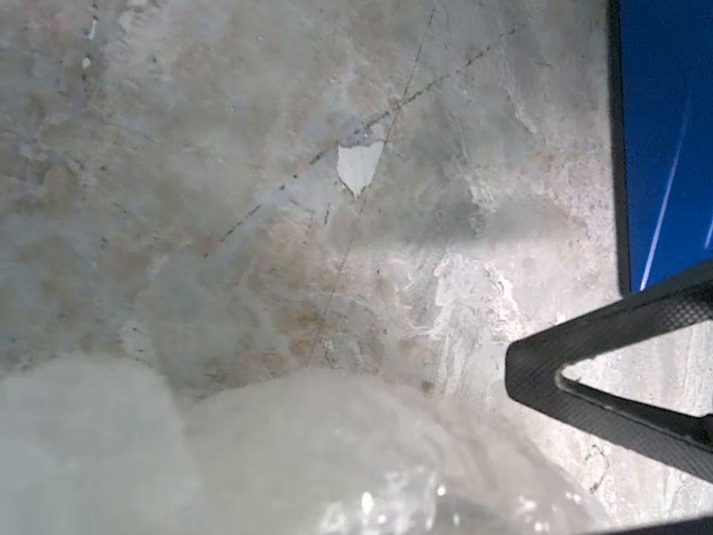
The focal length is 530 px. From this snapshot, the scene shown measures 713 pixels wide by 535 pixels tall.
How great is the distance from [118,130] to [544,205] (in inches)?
6.49

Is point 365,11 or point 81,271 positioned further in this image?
point 365,11

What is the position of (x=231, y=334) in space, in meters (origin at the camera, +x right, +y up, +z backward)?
(-0.037, -0.020, -0.169)

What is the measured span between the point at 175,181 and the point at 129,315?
38mm

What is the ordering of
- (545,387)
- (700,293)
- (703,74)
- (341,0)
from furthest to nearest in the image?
(703,74) → (341,0) → (545,387) → (700,293)

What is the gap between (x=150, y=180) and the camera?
0.535 ft

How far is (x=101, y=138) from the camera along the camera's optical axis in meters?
0.159

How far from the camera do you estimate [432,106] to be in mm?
207

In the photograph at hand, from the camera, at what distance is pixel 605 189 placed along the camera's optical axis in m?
0.252

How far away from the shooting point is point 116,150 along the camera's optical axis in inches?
6.30

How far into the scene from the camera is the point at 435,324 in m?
0.203

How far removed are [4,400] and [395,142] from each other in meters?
0.137

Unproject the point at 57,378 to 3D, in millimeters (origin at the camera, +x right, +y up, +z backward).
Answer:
(-76, -28, -149)

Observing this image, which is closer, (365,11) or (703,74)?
(365,11)

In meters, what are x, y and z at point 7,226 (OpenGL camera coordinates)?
(-0.084, 0.008, -0.148)

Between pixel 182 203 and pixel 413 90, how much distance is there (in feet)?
0.300

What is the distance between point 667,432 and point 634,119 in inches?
6.55

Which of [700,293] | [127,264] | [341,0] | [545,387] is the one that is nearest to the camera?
[700,293]

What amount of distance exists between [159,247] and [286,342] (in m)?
0.045

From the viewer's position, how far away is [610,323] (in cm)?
12.7

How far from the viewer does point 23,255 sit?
14.9cm

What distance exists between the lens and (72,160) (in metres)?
0.155

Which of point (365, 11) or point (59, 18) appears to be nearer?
point (59, 18)
